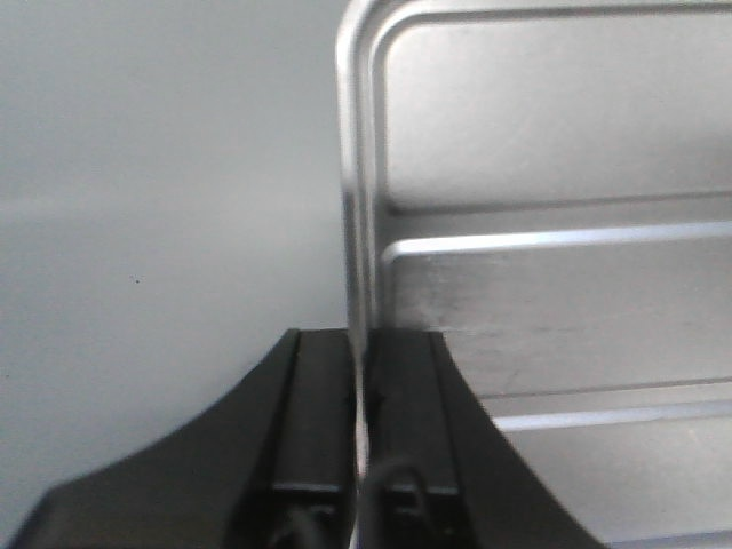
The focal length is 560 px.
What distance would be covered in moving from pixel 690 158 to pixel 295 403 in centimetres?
9.9

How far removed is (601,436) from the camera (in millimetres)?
141

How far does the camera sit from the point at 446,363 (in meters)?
0.10

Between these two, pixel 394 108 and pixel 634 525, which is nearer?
pixel 394 108

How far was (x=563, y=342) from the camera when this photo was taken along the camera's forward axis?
0.14 m

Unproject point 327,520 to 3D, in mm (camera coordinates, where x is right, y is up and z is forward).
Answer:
(-3, -36, 76)

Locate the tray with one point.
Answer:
(548,310)

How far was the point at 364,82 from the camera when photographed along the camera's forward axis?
0.11 meters

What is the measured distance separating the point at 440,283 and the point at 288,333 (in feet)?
0.13

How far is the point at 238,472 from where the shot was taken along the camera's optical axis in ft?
0.22

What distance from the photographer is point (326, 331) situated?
113 mm

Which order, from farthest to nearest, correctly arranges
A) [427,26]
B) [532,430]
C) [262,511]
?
[532,430], [427,26], [262,511]

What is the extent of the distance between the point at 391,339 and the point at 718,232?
0.08 m

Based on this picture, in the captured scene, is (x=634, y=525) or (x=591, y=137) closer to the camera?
(x=591, y=137)

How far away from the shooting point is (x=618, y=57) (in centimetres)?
11.5

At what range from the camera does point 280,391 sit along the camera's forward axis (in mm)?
89

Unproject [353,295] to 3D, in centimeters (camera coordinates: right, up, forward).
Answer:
(0.0, -1.0, 11.9)

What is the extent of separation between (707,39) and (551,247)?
2.03 inches
